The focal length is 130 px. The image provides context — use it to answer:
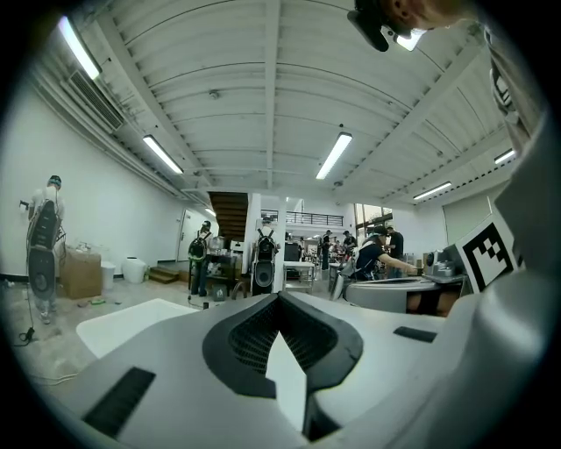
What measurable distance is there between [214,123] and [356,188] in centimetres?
382.4

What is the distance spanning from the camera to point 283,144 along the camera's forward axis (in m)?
2.15

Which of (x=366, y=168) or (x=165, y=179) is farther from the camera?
(x=165, y=179)

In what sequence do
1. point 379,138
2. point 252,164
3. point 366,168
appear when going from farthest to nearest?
point 252,164, point 366,168, point 379,138

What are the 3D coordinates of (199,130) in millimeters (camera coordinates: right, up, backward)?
(-1364, 1598, -1736)

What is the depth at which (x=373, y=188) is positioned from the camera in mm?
3399

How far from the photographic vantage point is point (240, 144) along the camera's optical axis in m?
2.15

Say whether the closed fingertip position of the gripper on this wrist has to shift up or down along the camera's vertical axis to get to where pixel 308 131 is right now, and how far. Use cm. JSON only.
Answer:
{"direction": "up", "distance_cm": 154.5}

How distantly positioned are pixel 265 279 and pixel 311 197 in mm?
2523

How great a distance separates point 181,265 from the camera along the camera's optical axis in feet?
12.12

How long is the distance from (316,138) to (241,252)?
3.60 m

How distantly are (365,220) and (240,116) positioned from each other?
585.4cm

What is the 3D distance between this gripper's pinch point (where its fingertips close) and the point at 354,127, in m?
2.42

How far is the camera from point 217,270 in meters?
3.16

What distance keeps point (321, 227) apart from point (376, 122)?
12.605 feet

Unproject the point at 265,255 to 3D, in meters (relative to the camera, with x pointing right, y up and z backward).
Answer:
(-0.286, -0.542, -2.350)

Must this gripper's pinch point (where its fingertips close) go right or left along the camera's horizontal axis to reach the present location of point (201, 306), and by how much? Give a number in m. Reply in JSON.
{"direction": "left", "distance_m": 1.369}

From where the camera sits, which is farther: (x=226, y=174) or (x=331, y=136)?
(x=226, y=174)

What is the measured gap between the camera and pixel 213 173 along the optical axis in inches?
121.92

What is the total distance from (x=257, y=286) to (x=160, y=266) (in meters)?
3.17

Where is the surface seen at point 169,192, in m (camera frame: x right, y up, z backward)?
(-3.497, 1.043, -3.400)

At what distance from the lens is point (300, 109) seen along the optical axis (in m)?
1.44

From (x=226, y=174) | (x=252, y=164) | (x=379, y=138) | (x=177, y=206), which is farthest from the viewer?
(x=177, y=206)

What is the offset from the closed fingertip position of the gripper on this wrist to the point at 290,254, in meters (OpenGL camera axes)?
(0.253, -0.748, -3.481)

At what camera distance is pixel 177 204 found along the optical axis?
12.775 ft

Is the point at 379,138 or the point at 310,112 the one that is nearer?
the point at 310,112

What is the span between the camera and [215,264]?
3.14m
